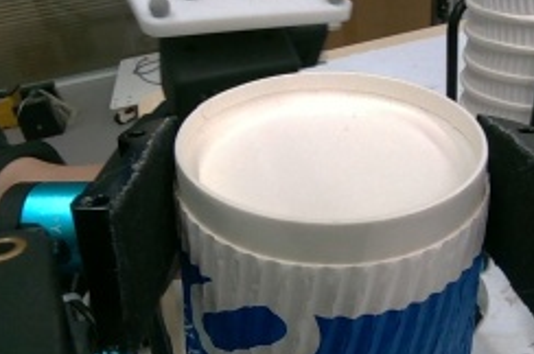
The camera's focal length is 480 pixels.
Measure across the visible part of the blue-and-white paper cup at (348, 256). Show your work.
Real span: about 5.3 cm
Opposite edges: (189, 256), (480, 256)
Apparent span = 480 - 189 = 291 px
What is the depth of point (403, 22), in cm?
193.3
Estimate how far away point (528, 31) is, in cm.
21.4
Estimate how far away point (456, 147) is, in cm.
9.6
